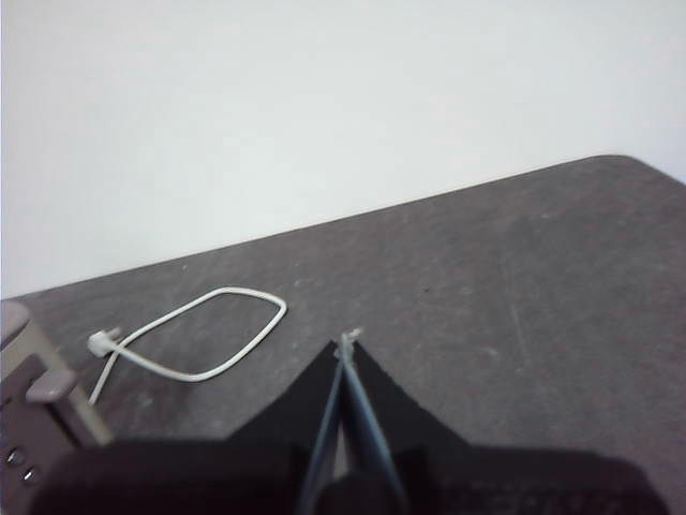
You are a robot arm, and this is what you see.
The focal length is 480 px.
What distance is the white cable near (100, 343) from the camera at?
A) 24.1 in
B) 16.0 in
A) 24.1 in
